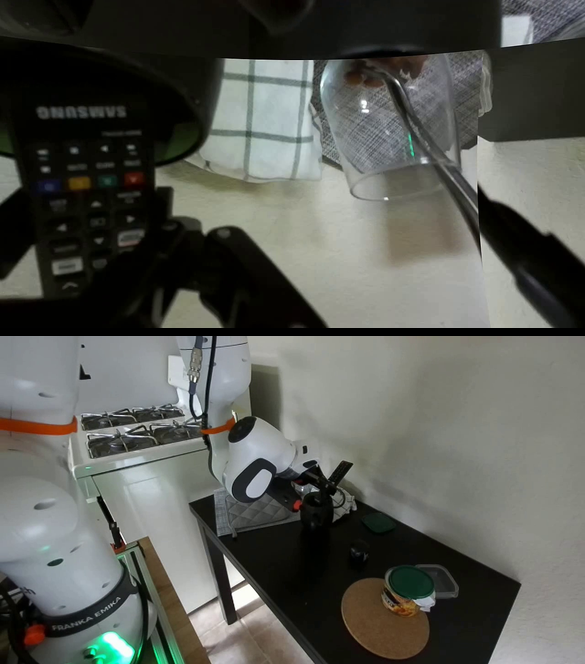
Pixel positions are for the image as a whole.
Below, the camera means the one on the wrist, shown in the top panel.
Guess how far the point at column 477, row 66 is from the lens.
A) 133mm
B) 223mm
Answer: B)
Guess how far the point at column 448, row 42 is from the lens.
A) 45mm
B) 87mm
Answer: B)
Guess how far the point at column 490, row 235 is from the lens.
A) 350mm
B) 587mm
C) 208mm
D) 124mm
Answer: D)
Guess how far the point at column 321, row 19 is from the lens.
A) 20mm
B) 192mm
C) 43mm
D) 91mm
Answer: D)
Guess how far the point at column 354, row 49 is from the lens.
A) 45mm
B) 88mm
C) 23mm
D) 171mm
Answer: B)
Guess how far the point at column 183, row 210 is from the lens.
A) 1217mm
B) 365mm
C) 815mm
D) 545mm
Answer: B)
